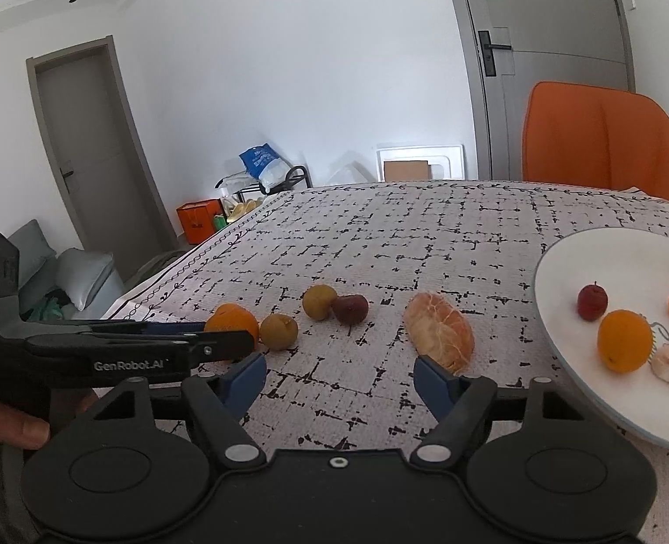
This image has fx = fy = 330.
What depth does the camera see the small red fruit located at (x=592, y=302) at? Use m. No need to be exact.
It's 0.16 meters away.

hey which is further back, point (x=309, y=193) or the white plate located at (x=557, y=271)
The farther one is point (x=309, y=193).

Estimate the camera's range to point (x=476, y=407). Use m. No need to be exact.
I'd say 0.07 meters.

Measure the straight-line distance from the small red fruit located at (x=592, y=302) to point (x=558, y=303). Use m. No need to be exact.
Around 0.03 meters, point to point.

